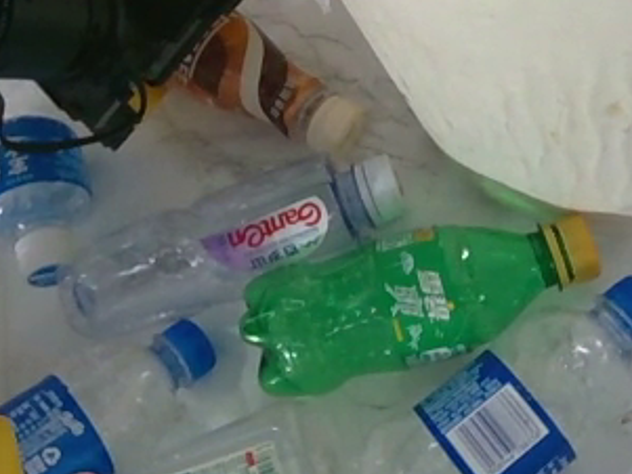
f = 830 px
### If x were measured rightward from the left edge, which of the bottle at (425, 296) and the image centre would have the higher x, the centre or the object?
The object.

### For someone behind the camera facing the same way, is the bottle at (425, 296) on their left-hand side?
No.

